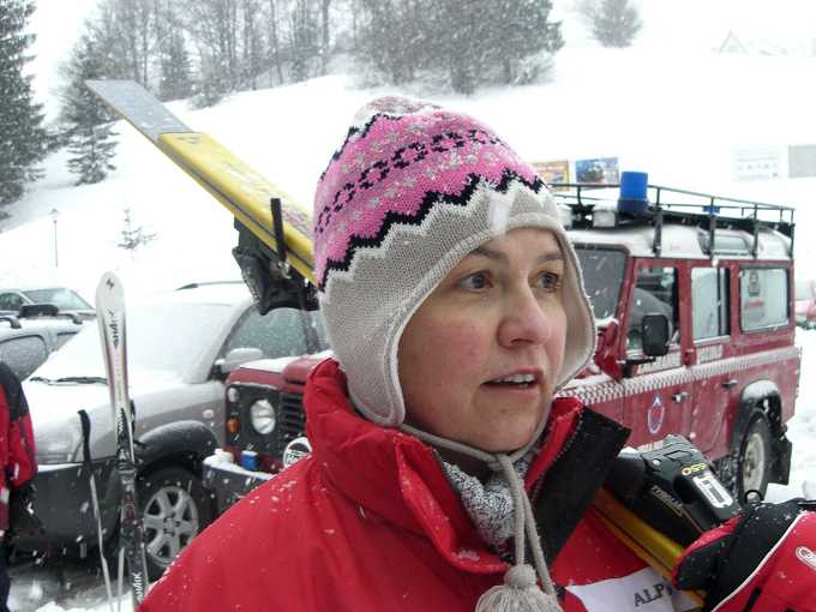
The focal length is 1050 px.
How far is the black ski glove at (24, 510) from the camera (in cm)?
405.0
